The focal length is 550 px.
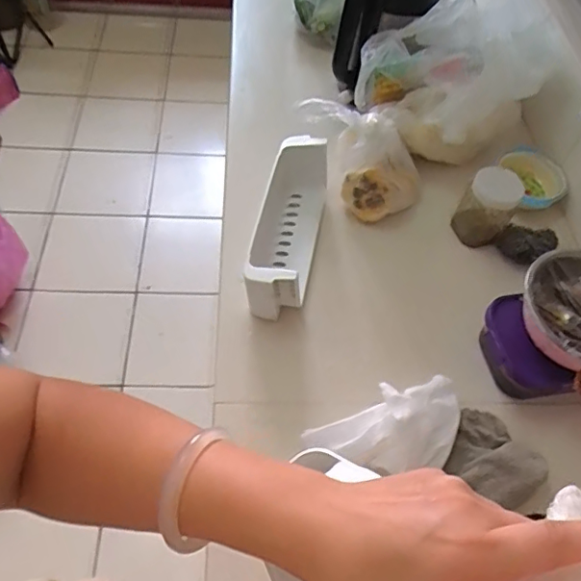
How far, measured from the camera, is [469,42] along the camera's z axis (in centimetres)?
82.8

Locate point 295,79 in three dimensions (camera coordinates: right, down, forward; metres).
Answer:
(0.011, -0.433, 1.118)

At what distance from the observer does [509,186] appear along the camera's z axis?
0.79 m

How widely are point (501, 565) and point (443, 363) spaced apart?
521mm

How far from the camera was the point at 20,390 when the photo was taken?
0.31 meters

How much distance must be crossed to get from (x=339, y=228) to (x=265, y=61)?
45.2cm

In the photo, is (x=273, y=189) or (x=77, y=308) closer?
(x=273, y=189)

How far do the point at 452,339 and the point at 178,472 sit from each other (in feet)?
1.80

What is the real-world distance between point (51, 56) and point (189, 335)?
147.4cm

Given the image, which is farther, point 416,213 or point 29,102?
point 29,102

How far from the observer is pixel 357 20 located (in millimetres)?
868

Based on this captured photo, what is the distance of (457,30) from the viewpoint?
82.1 cm

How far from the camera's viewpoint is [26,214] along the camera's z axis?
1729mm

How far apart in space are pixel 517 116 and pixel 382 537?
0.83 meters

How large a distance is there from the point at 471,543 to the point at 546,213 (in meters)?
0.76

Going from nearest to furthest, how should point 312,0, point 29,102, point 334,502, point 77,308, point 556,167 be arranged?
1. point 334,502
2. point 556,167
3. point 312,0
4. point 77,308
5. point 29,102

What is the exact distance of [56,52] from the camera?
2.36 m

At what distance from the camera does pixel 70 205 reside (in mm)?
1957

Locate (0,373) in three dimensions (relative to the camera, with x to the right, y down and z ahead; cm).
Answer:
(-16.7, 4.8, 31.5)

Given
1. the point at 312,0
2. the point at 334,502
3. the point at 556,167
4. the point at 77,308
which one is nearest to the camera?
the point at 334,502

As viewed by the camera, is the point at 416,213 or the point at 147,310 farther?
the point at 147,310

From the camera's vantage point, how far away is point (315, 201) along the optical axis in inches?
33.08

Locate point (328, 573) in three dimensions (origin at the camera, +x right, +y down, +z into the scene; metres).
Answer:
(0.018, 0.131, 0.252)
